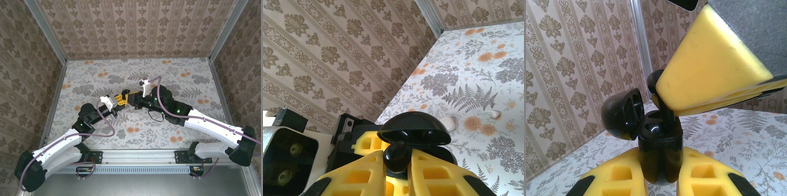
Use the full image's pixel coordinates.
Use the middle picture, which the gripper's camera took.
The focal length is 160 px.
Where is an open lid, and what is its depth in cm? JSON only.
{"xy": [414, 126], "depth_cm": 9.2}
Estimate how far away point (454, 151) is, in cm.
39.3
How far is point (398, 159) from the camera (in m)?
0.077
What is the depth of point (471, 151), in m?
0.368
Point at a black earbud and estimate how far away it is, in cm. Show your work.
Location: (397, 157)
Edge pixels: (388, 169), (407, 144)
Apparent size = sqrt((407 - 388)^2 + (169 - 144)^2) = 31 px
Real size ≈ 1.5 cm
Depth = focal length * real size / apparent size = 160 * 1.5 / 31 = 7.7 cm
